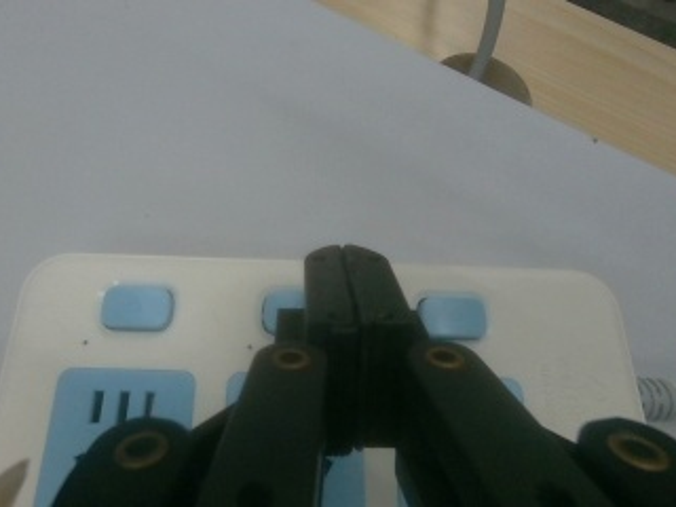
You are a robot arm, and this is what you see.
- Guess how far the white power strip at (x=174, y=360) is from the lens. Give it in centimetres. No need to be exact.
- 11cm.
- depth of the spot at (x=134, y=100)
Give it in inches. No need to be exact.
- 7in.
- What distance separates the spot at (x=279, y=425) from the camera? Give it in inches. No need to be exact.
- 2in.
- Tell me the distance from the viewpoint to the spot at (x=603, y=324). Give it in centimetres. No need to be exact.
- 13cm.
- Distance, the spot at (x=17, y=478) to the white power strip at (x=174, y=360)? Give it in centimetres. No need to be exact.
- 4cm.
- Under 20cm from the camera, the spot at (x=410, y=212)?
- Yes.
